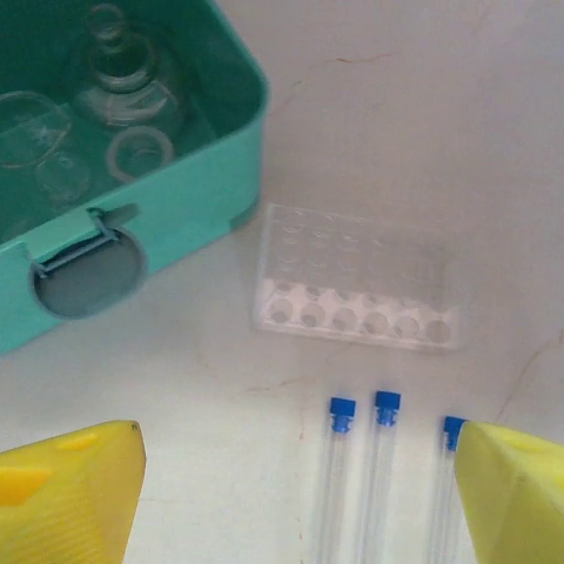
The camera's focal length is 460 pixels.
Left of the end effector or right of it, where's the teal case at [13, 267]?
left

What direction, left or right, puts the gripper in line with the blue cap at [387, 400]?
right

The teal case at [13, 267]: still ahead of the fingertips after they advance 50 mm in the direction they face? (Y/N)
Y

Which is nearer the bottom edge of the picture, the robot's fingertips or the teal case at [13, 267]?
the robot's fingertips

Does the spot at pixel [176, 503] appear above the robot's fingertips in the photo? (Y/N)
N

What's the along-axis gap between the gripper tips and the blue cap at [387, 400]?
~6.1 in

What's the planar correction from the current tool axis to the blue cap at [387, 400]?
right by 2.1 in / down by 4.8 in

